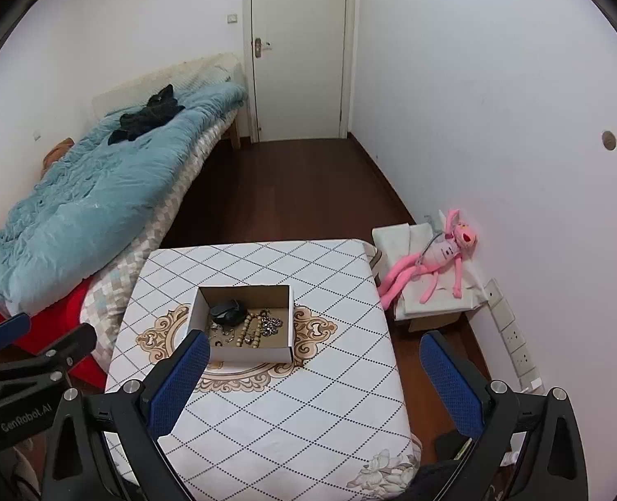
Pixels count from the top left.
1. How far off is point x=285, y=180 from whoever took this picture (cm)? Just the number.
169.2
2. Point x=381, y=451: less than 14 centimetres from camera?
no
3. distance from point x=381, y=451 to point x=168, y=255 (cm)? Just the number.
63.4
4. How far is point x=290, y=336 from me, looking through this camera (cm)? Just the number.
36.4
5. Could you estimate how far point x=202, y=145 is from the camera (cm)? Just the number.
114.2
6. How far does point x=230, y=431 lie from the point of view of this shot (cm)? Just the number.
30.9
